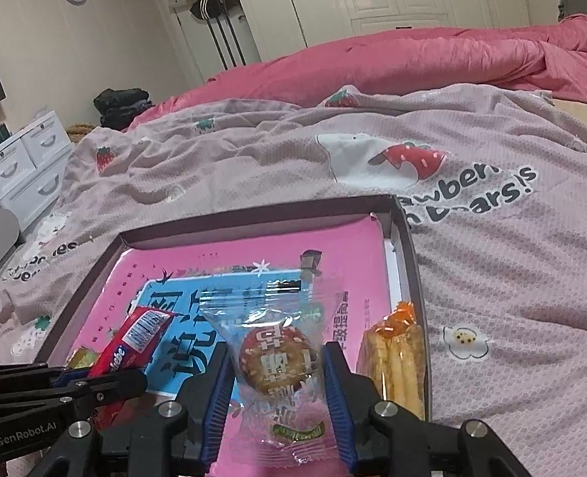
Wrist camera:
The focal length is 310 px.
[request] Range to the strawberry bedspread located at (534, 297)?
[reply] 6.1 inches
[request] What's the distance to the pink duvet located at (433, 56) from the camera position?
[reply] 21.5 inches
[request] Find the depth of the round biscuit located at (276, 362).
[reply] 4.3 inches
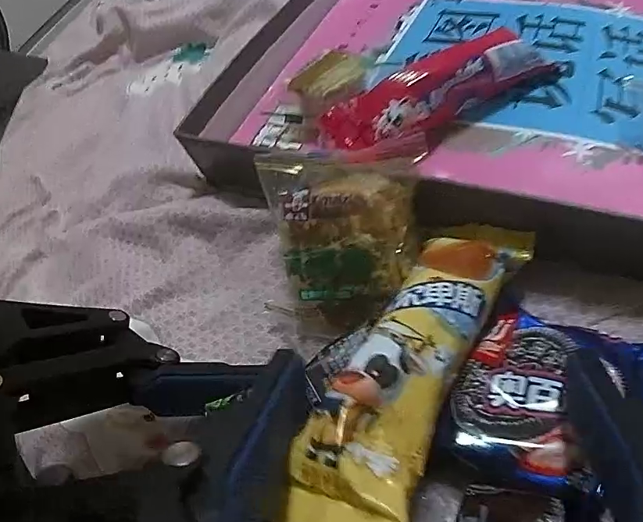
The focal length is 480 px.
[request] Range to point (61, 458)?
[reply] 7.7 inches
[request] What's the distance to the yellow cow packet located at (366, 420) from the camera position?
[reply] 4.3 inches
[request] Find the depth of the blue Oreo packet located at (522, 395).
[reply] 4.9 inches
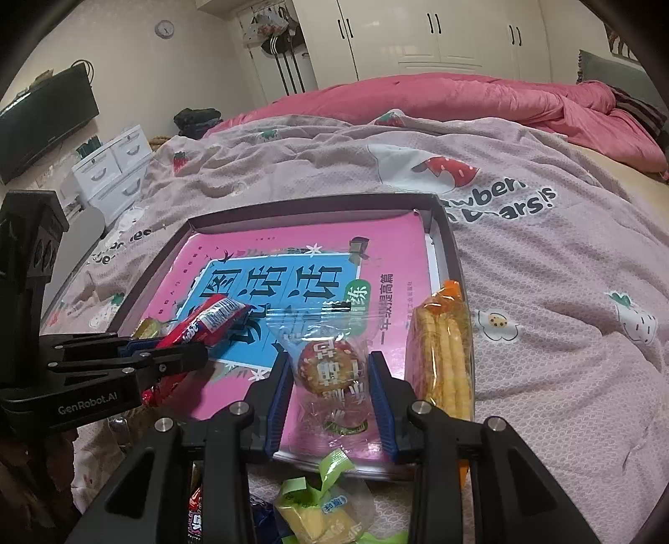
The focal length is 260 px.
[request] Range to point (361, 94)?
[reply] 20.0 inches
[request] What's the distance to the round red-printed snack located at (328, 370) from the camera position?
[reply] 4.4 inches
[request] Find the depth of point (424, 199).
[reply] 8.8 inches
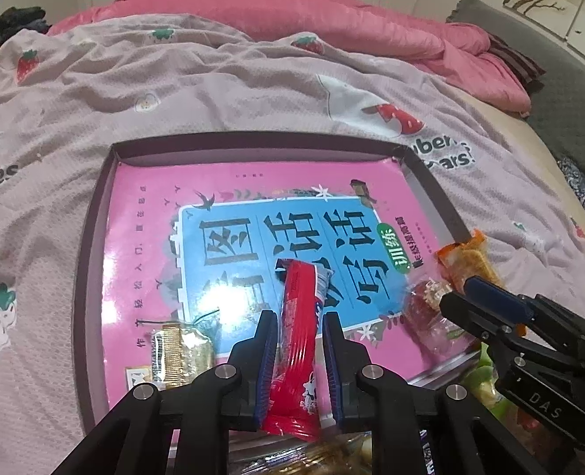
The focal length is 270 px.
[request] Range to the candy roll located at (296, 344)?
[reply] 4.8 inches
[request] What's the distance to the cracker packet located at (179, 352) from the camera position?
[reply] 4.7 inches
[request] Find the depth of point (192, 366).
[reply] 4.6 inches
